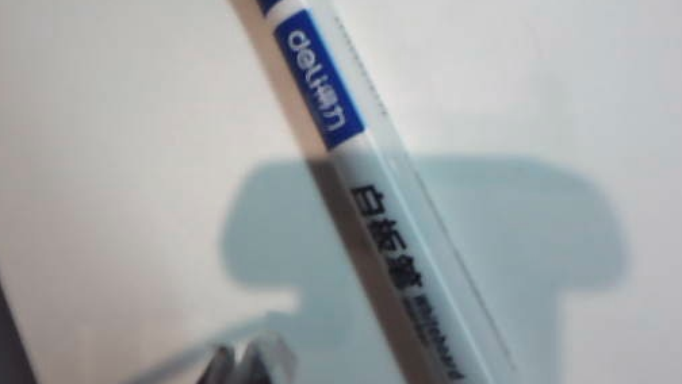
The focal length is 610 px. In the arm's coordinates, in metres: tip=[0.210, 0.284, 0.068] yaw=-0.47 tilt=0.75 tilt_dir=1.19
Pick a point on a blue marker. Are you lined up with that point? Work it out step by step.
Blue marker: pixel (325, 99)
Where the gripper would land if it went straight down: (272, 319)
Offset right in the image ≈ 0.012 m
Offset up in the image ≈ 0.045 m
Image right, in the arm's axes = (cos(yaw), sin(yaw)) = (cos(-0.47), sin(-0.47)) = (0.892, -0.453)
Image up, in the arm's axes = (-sin(yaw), cos(yaw)) = (0.453, 0.892)
Move = offset right · image right + offset up · image up = 0.012 · (0.892, -0.453) + 0.045 · (0.453, 0.892) = (0.031, 0.035) m
Target = tip + move = (0.210, 0.284) + (0.031, 0.035) = (0.241, 0.319) m
Distance to move = √(0.031² + 0.035²) = 0.047 m
Lined up (within 0.02 m)? 0.047 ≥ 0.02, so no
